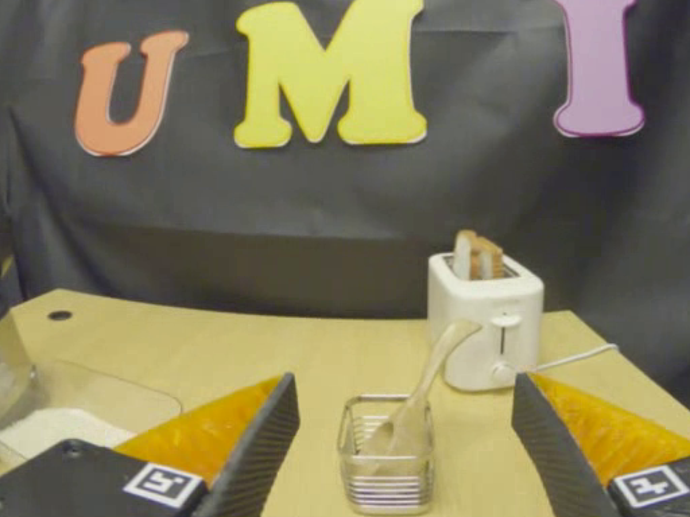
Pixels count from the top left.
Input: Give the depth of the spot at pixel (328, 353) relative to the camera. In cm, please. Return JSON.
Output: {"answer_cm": 68.5}
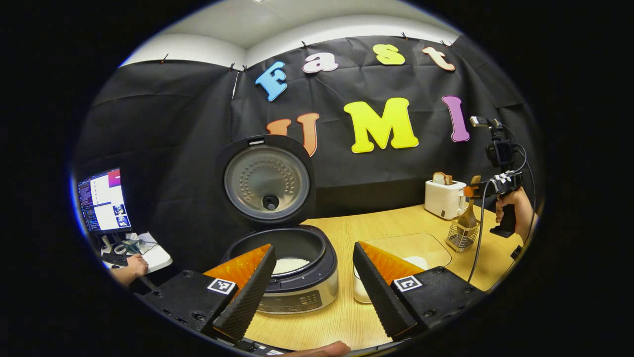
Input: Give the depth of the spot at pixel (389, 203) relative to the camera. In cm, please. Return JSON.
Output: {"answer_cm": 69.8}
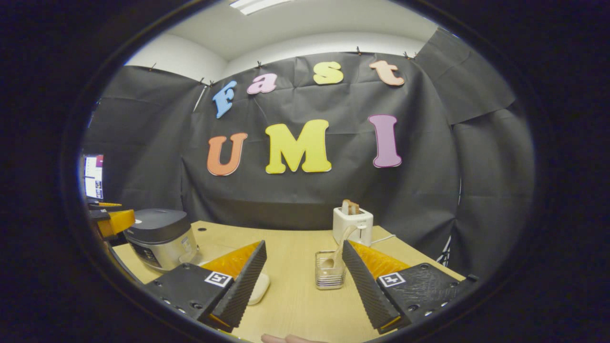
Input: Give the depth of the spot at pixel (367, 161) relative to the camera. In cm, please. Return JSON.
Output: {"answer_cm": 70.1}
